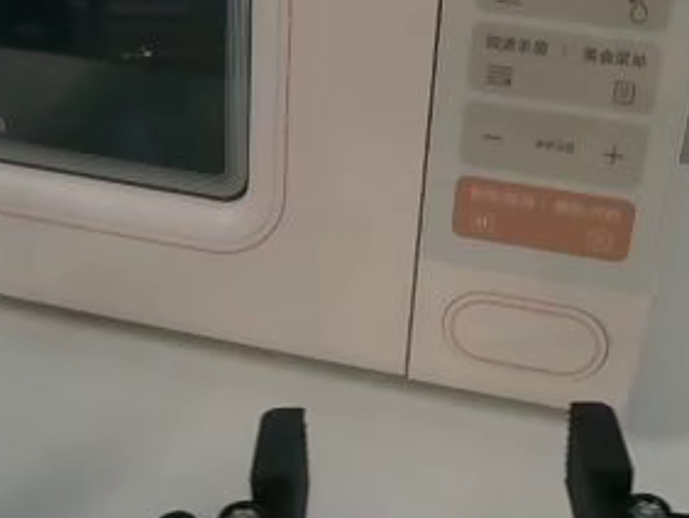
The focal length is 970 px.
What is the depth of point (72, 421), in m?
0.340
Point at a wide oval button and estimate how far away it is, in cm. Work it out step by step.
Pixel: (516, 331)
Opposite edges: (442, 322), (606, 348)
Apparent span = √((606 - 442)² + (348 - 322)²) = 166 px
Actual span ≈ 5.7 cm
Depth = focal length · actual span / apparent span = 970 · 5.7 / 166 = 33.3 cm
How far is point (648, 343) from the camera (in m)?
0.411
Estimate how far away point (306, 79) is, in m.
0.321
